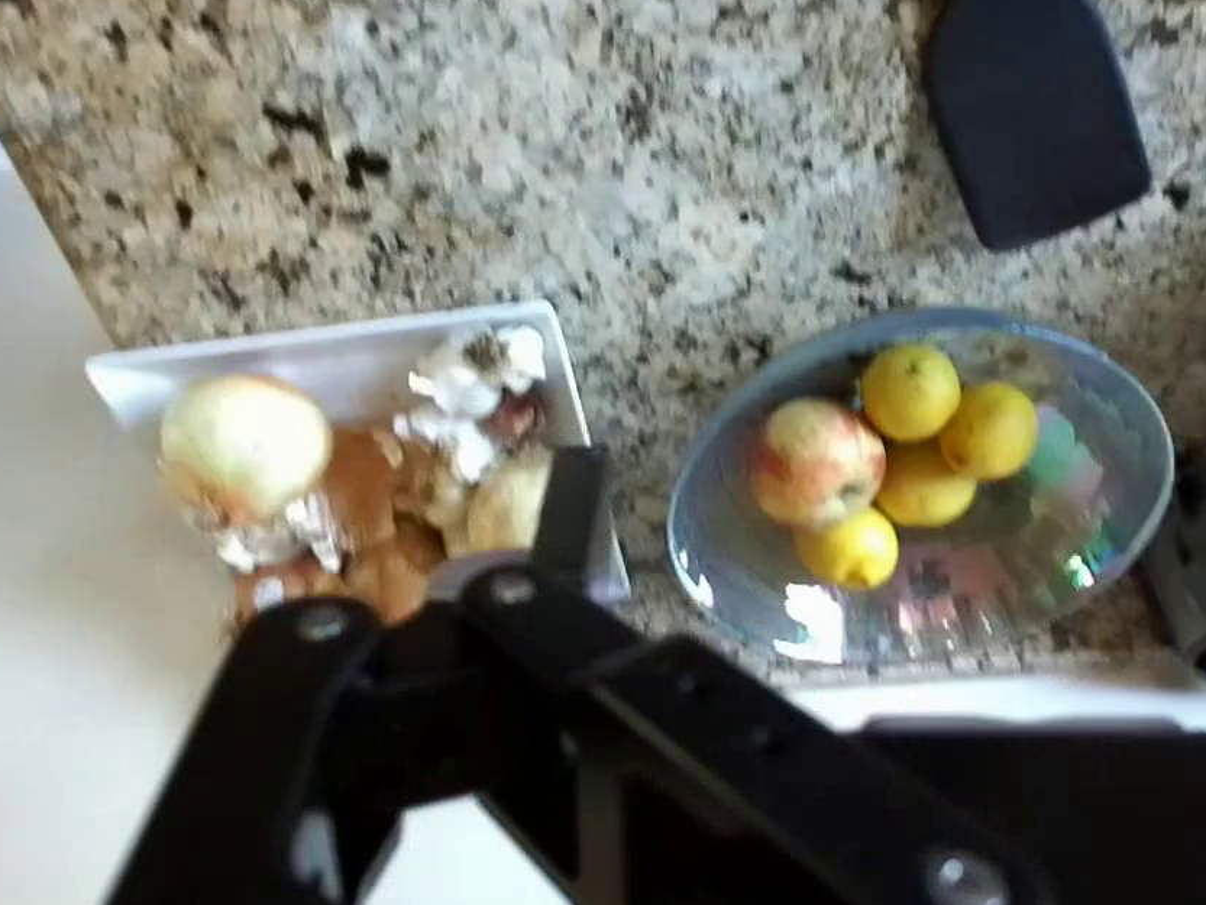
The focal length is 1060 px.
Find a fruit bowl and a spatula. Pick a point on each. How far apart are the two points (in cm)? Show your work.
Fruit bowl: pixel (1054, 527), depth ≈ 67.4 cm
Spatula: pixel (1022, 71), depth ≈ 55.0 cm
Offset in the image plane ≈ 25.8 cm
Depth offset = 67.4 - 55.0 = 12.4 cm
Total distance = sqrt(offset in the image plane^2 + depth offset^2) = sqrt(25.8^2 + 12.4^2) = 28.6 cm
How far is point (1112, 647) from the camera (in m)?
0.753
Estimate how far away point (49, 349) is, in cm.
109.6
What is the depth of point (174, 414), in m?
0.634
